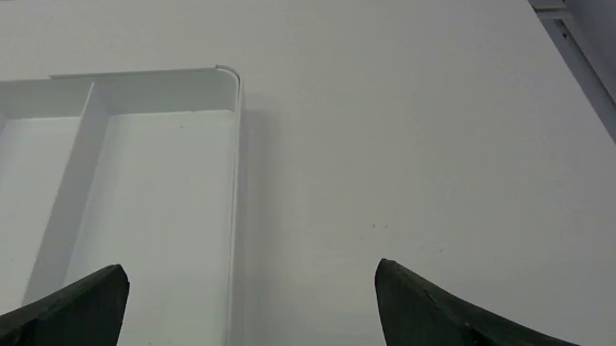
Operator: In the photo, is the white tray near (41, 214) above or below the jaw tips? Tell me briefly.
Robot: In the photo, the white tray near (41, 214) is above the jaw tips.
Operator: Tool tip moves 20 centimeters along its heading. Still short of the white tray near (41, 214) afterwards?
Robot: No
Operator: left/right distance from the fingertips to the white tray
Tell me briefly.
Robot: Maybe 13.7 centimeters to the left.
